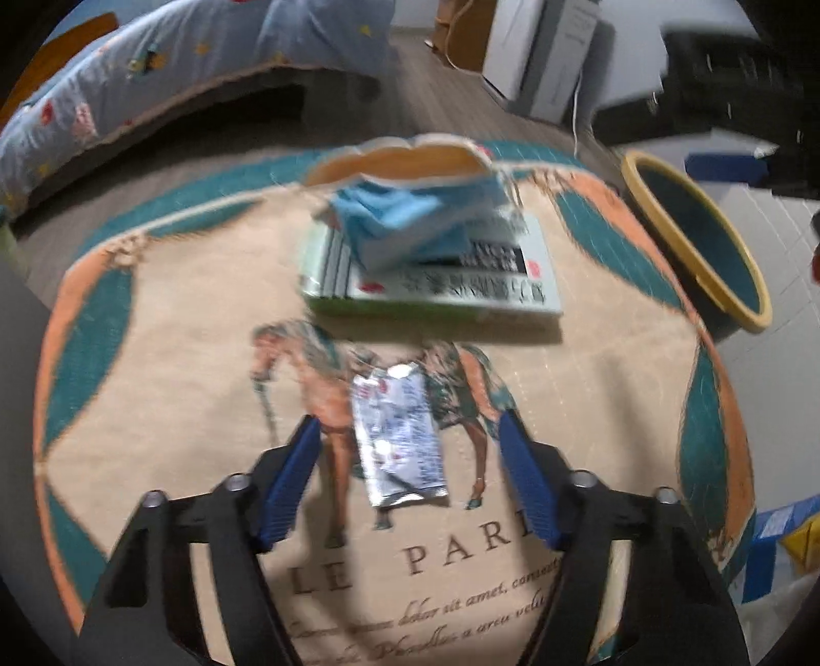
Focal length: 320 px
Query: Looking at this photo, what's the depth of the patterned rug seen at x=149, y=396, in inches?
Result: about 4.7 in
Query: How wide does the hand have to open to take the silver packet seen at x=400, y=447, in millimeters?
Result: about 32 mm
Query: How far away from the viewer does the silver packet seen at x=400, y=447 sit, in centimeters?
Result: about 12.1 cm
